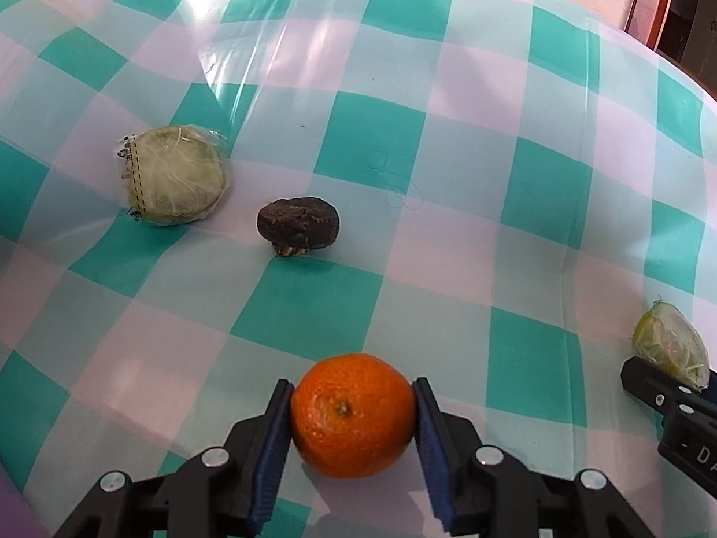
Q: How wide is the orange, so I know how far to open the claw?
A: 37 mm
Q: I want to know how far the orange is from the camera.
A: 96 mm
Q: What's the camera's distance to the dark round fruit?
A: 160 mm
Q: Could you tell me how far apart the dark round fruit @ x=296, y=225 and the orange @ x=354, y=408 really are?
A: 94 mm
